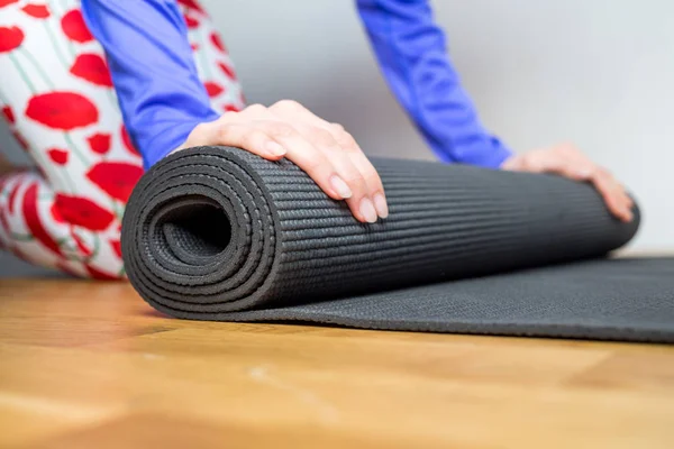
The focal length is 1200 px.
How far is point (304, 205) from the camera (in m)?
1.023
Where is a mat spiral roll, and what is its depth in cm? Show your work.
Position in the image: (325, 250)
Opposite edges: (123, 241), (635, 219)
Size in pixels = √((635 - 123)² + (241 - 219)²) = 512 px
Actual size ≈ 46.0 cm
Distance = focal length · actual size / size in pixels = 1200 · 46.0 / 512 = 107.8 cm
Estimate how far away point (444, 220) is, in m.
1.198
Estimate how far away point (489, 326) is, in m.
0.913
